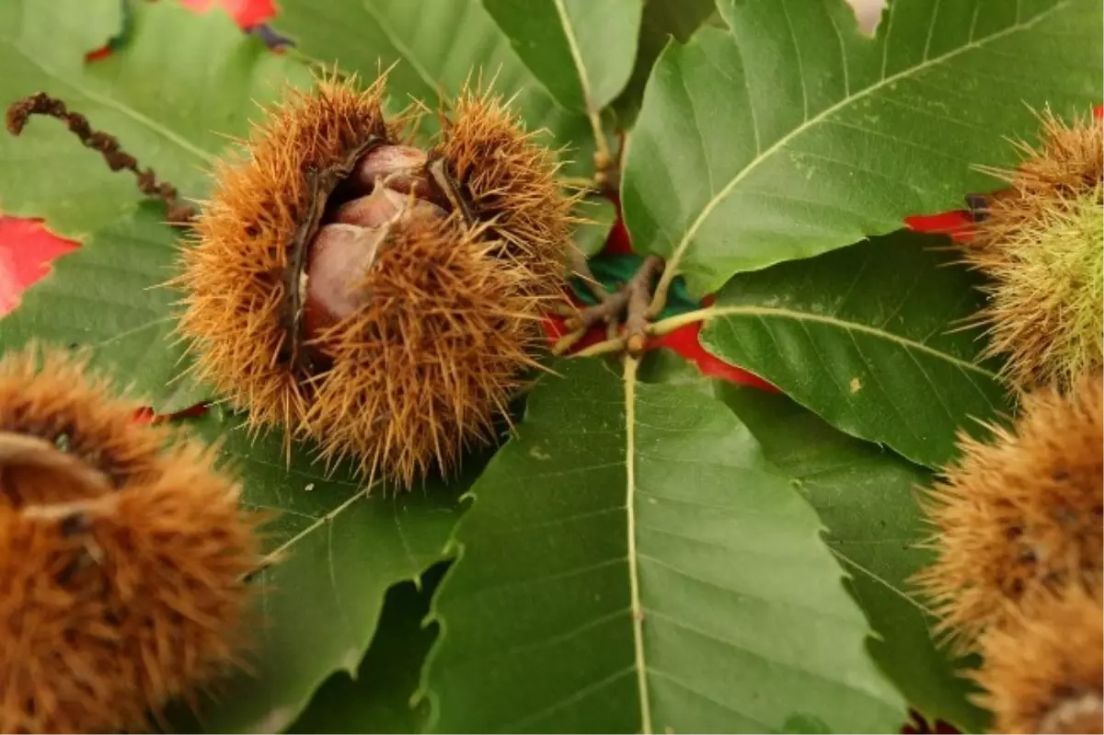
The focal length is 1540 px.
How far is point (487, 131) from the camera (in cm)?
30.6
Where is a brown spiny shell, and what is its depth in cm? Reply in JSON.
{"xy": [407, 288], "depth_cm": 27.8}
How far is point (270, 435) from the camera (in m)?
0.317
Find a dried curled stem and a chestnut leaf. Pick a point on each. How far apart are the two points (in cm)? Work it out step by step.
Dried curled stem: at (101, 147), depth: about 33.7 cm
Chestnut leaf: at (867, 341), depth: about 33.0 cm
Difference across the image: about 17.2 cm
Depth difference = 33.7 - 33.0 = 0.7 cm
Total distance = sqrt(difference across the image^2 + depth difference^2) = sqrt(17.2^2 + 0.7^2) = 17.2 cm
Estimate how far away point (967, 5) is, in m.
0.335
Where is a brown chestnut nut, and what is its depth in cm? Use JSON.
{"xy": [394, 170], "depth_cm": 29.9}
